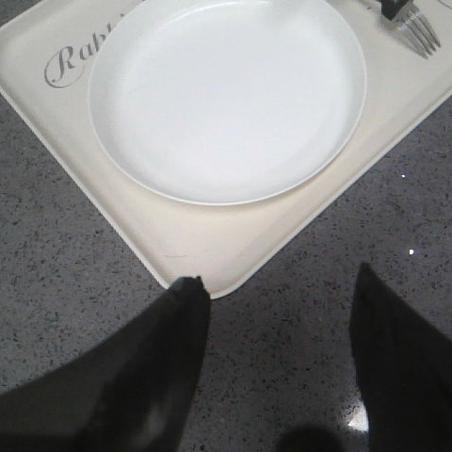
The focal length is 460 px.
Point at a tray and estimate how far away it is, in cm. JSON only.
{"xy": [38, 58], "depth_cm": 34.7}
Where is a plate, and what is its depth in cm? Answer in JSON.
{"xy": [224, 101], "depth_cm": 32.2}
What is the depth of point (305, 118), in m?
0.313
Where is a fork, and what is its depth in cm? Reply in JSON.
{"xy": [421, 35], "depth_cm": 33.0}
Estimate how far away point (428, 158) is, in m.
0.302
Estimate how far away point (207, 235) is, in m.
0.286
